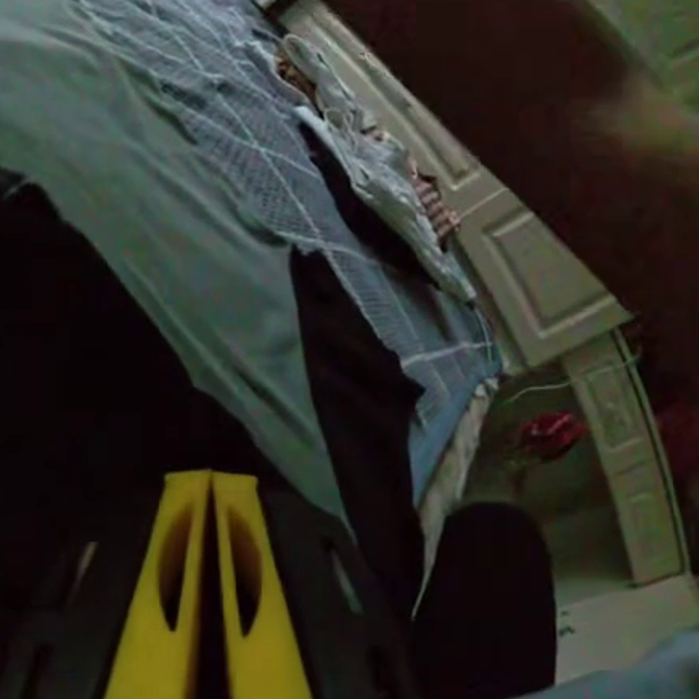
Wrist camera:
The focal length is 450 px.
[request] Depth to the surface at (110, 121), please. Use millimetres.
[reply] Roughly 325 millimetres from the viewpoint.
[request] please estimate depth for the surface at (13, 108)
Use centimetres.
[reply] 21.7 centimetres, roughly.
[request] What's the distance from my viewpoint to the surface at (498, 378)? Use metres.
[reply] I'd estimate 1.457 metres.
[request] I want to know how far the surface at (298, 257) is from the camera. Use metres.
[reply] It's about 0.438 metres away.
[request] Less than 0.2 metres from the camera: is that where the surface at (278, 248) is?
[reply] no
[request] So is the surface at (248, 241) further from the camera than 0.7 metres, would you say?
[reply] no
